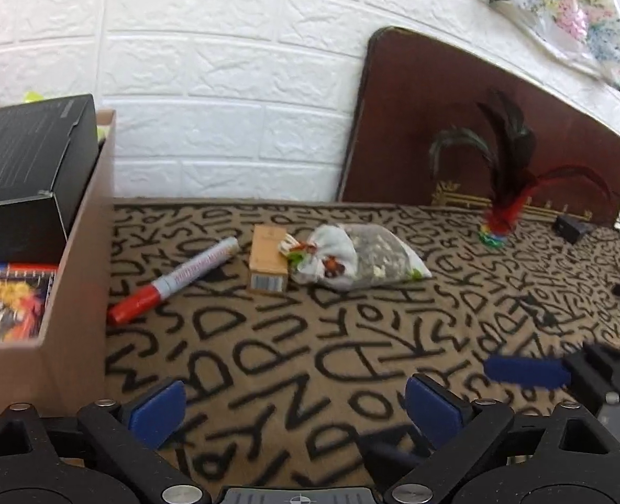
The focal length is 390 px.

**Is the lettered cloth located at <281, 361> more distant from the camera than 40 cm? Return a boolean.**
False

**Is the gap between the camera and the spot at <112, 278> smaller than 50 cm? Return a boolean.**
True

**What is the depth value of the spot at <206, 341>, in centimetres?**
It's about 25.7 cm away.

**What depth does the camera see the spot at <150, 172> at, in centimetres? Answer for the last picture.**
Roughly 44.5 cm from the viewpoint.

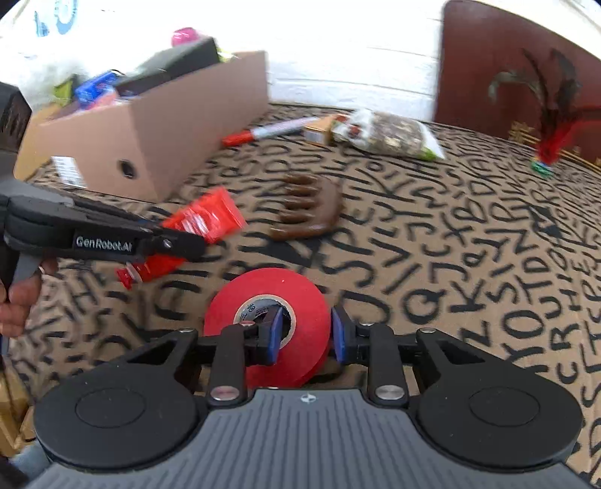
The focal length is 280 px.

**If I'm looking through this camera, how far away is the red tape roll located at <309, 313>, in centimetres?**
About 13.2 cm from the camera.

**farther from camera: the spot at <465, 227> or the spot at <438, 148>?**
The spot at <438, 148> is further away.

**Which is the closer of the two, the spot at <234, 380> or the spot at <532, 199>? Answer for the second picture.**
It's the spot at <234, 380>.

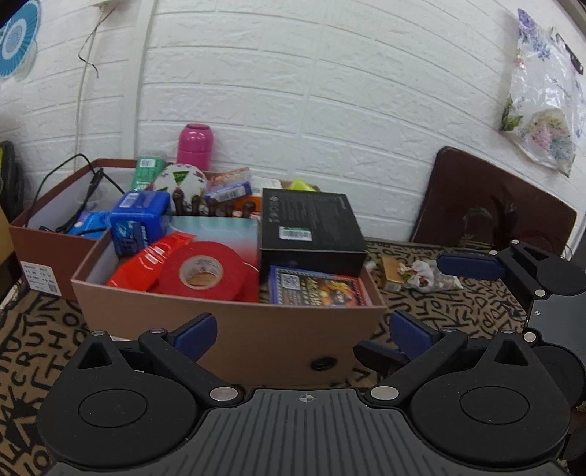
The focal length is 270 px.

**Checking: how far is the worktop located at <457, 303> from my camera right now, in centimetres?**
That's 44.2 cm.

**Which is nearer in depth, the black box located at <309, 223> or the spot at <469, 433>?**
The spot at <469, 433> is the nearer one.

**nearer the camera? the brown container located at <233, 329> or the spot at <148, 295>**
The spot at <148, 295> is closest.

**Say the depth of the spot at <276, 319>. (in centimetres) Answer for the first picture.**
Depth: 29.1 cm.

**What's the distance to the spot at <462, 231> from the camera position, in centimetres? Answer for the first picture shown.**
Its depth is about 52.3 cm.

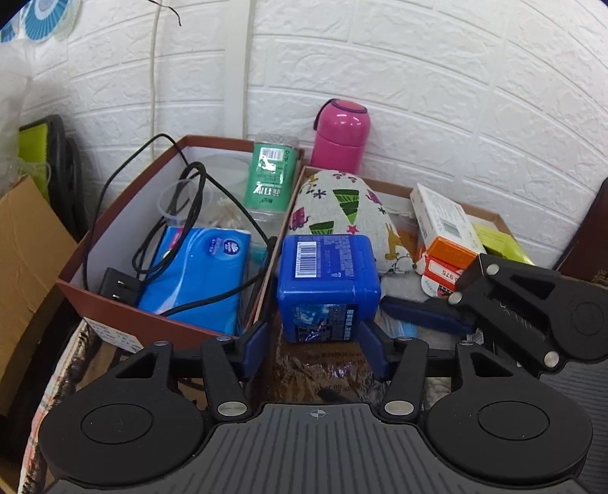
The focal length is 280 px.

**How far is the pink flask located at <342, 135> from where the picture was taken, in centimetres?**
I'd say 30.7 cm.

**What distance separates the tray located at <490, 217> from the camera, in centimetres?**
The camera is 31.8 cm from the tray located at <490, 217>.

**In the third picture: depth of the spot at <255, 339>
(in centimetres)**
21.0 cm or so.

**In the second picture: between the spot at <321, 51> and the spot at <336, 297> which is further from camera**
The farther one is the spot at <321, 51>.

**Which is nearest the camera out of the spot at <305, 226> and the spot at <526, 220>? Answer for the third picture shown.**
The spot at <305, 226>, I think.

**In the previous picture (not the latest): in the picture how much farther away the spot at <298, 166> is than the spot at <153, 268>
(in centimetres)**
31.8 cm behind.

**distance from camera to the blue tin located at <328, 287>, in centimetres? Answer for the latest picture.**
It's roughly 15.2 cm from the lens.

